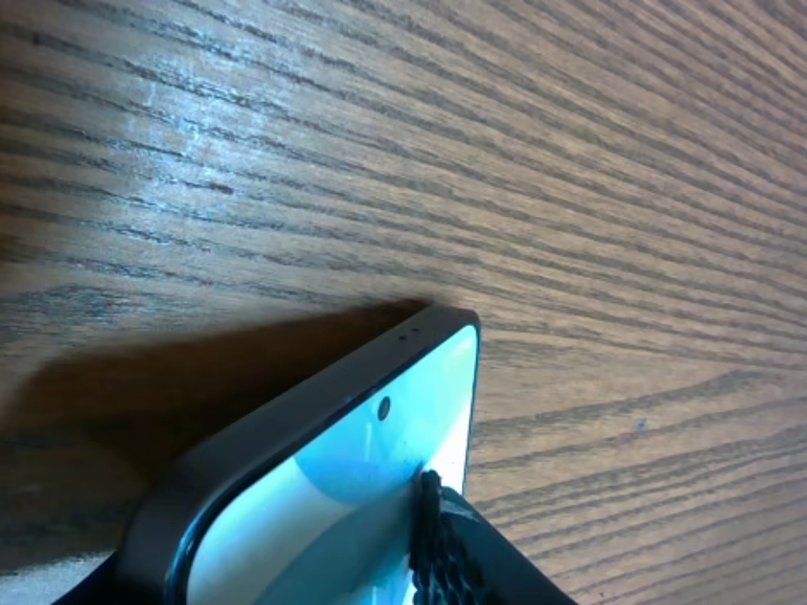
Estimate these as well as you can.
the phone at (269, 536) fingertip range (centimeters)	3
